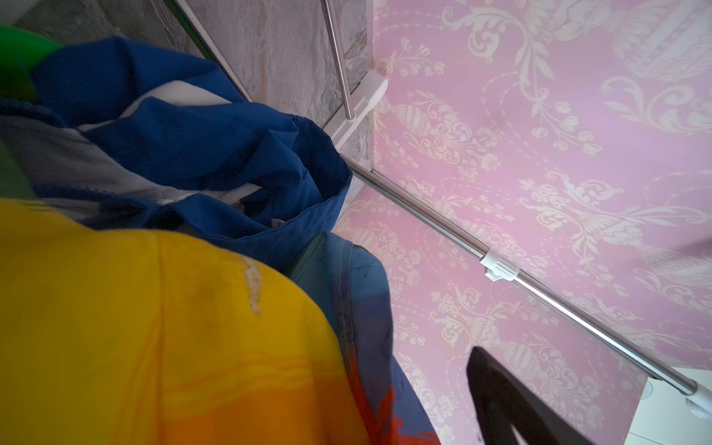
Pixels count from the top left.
The blue jacket at pixel (211,154) sits on which side of the fingers, left or right?
left
The blue jacket at pixel (211,154) relative to the end effector axis, up/down, as seen from the wrist camera?
up by 1.8 in
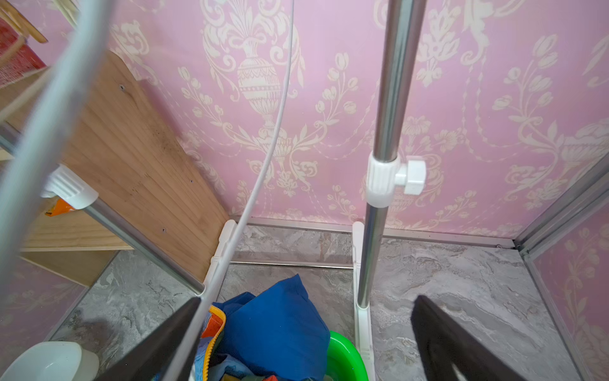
The green basket at pixel (343,356) sits on which side of the fingers, left or right?
right
The green basket at pixel (343,356) relative to the end effector axis, up/down, as seen from the wrist camera?
down by 12.3 in
